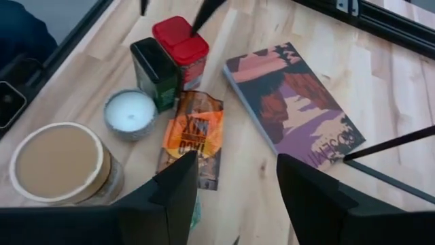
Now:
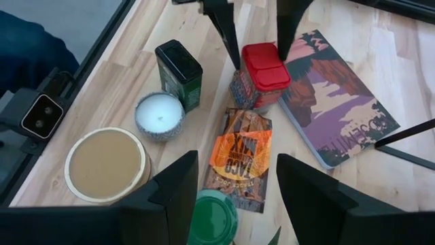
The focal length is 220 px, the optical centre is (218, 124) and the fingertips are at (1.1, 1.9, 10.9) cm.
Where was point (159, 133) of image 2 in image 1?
[128, 132]
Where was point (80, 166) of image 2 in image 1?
[28, 162]
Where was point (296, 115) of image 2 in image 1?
[268, 130]
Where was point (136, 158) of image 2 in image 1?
[93, 156]
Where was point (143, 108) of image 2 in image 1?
[114, 105]
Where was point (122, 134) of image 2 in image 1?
[80, 130]
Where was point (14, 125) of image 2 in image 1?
out of view
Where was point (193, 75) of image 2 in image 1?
[166, 75]
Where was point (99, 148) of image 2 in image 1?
[53, 143]
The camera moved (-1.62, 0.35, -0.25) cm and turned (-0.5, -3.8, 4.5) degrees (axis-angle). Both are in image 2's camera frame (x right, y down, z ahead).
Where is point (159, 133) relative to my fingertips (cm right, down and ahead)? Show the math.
Match in image 1: (128, 132)
Lens distortion: small
With the camera's turn undone = (128, 132) rotated by (0.5, 3.8, -4.5) degrees = (145, 136)
Disparity in x = 145 - 159 = -14 px
Pixels from centre = 145 - 218 = -73 px
Depth = (focal length · move right - pixels from centre · move ahead) / disparity = (220 · (-1.62) - (-73) · (-0.25)) / (-14) = (-356.4 - 18.25) / (-14) = -374.65 / (-14) = 26.8 cm
Right of the camera = (x - centre x) · depth / focal length = (159 - 218) · 26.8 / 220 = -7.2 cm
Down from the camera = (y - centre y) · depth / focal length = (133 - 124) · 26.8 / 220 = 1.1 cm
From the fingertips = (right, down, depth) - fingertips = (-7.2, 1.1, 26.8) - (1.1, 1.9, 10.9) = (-8.3, -0.8, 15.9) cm
Between the fingers? no
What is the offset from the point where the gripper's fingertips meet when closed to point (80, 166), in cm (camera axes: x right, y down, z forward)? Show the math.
Match in image 1: (28, 162)
Lens distortion: small
With the camera's turn undone = (28, 162) rotated by (0.5, 3.8, -4.5) degrees = (56, 172)
Disparity in x = 56 - 80 = -24 px
Pixels from centre = 56 - 218 = -162 px
Depth = (focal length · move right - pixels from centre · move ahead) / disparity = (220 · (-1.62) - (-162) · (-0.25)) / (-24) = (-356.4 - 40.5) / (-24) = -396.9 / (-24) = 16.5 cm
Right of the camera ≈ -10.5 cm
Down from the camera ≈ 3.2 cm
From the fingertips = (right, down, depth) - fingertips = (-10.5, 3.2, 16.5) - (1.1, 1.9, 10.9) = (-11.6, 1.3, 5.6) cm
Between the fingers? no
